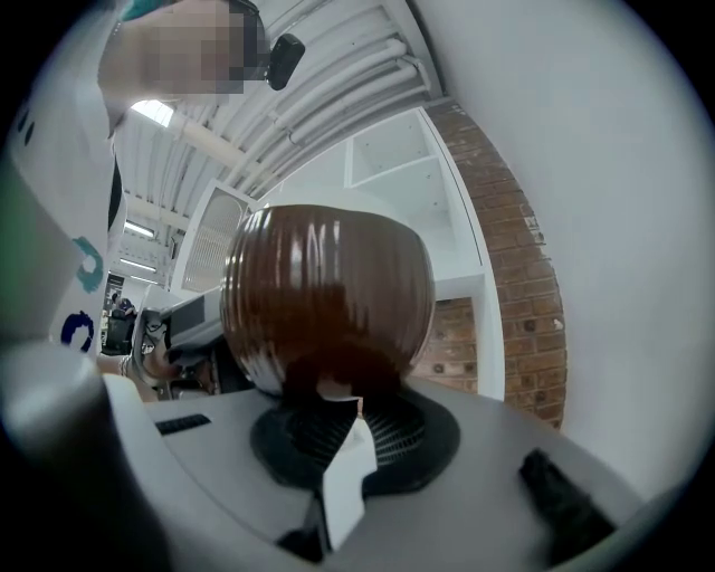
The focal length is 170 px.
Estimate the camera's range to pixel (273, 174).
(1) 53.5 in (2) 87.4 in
(1) 53.5 in
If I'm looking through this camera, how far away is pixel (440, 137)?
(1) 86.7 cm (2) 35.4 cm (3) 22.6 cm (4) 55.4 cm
(2) 35.4 cm
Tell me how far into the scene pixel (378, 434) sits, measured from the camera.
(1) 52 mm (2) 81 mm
(2) 81 mm
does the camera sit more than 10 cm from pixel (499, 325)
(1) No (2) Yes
(2) Yes
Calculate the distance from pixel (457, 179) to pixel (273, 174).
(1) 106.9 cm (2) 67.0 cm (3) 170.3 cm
(3) 170.3 cm
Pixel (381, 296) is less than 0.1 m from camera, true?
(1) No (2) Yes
(2) Yes
